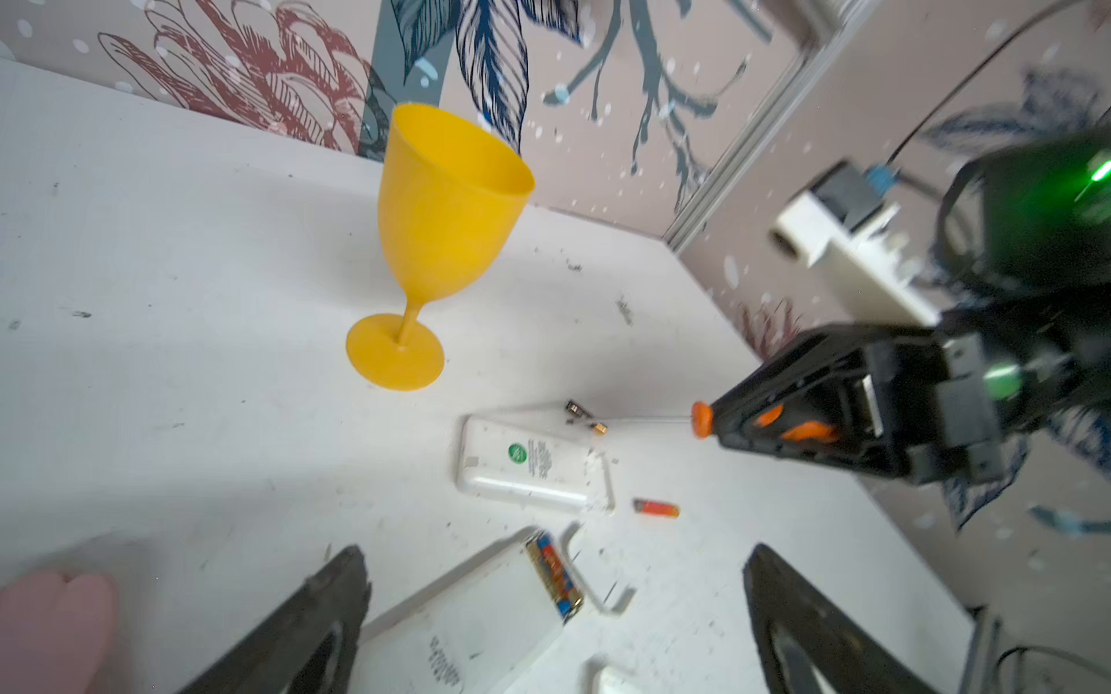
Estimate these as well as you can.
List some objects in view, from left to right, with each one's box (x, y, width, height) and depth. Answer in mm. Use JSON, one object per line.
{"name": "yellow plastic goblet", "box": [347, 104, 188, 286], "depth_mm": 196}
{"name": "white plastic box", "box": [457, 416, 158, 97], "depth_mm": 277}
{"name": "battery", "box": [525, 531, 58, 92], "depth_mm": 244}

